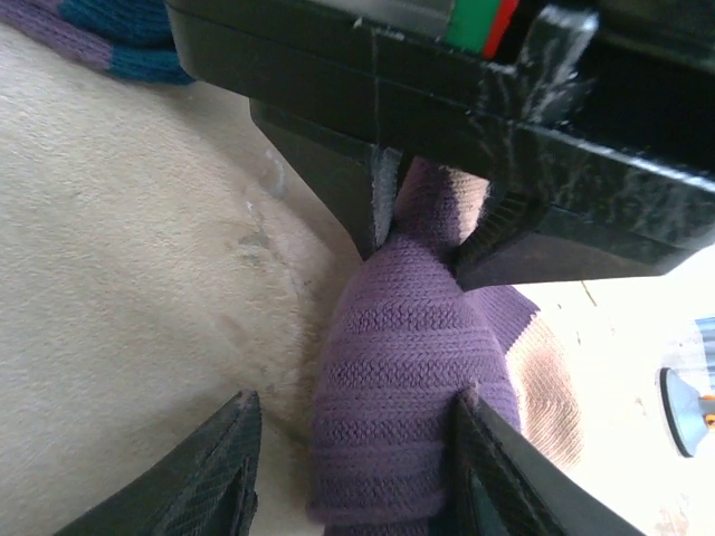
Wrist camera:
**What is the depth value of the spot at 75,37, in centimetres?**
8.8

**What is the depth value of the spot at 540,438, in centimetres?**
16.3

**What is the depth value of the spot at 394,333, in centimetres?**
9.3

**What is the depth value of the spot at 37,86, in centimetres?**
8.7

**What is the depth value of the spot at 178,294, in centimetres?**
9.7

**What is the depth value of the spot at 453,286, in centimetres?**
10.2

